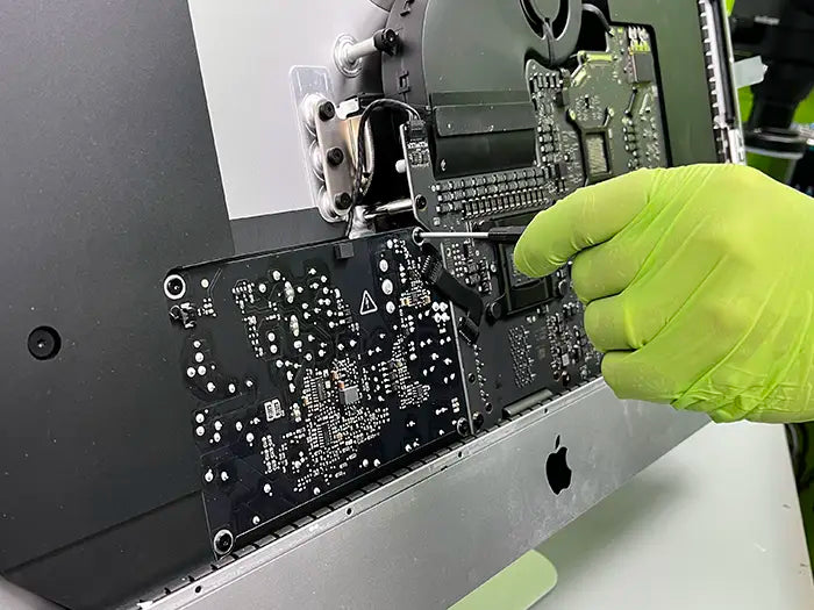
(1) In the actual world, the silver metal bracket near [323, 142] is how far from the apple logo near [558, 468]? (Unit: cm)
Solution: 23.3
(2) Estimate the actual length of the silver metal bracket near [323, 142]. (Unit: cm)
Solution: 8.5
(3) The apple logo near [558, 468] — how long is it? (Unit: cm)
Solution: 3.4
